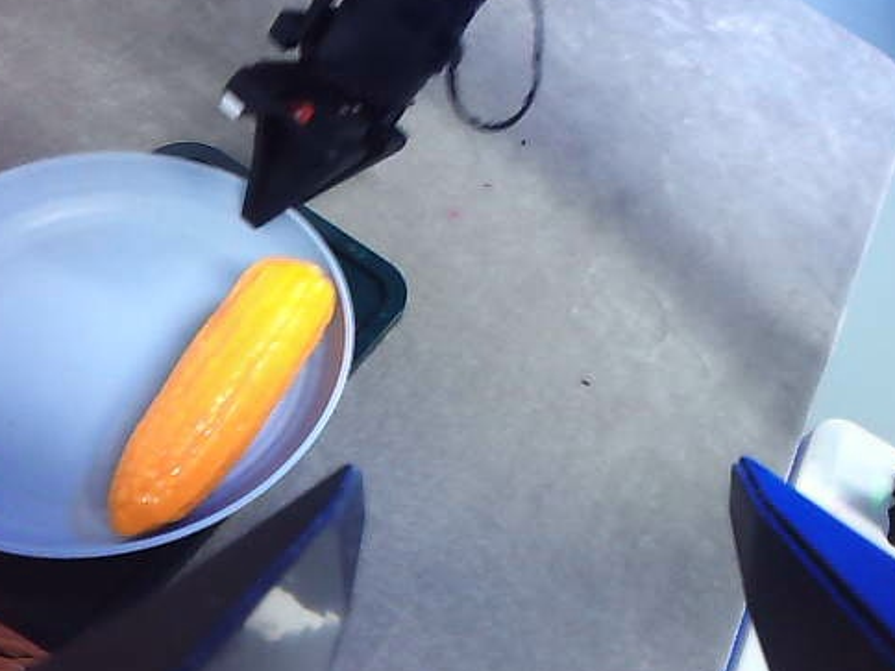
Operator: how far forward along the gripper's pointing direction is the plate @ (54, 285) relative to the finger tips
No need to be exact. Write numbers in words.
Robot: twenty-eight centimetres
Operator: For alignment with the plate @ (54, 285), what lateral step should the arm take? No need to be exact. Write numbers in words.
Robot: left by twenty-four centimetres
